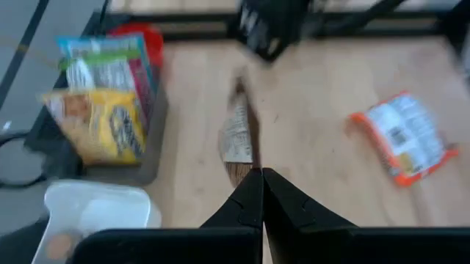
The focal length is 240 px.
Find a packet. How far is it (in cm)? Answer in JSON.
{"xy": [397, 122], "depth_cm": 39.0}
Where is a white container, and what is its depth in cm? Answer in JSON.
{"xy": [92, 207], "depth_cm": 36.4}
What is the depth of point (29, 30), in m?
1.683
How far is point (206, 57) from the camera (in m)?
0.491
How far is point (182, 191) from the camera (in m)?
0.379
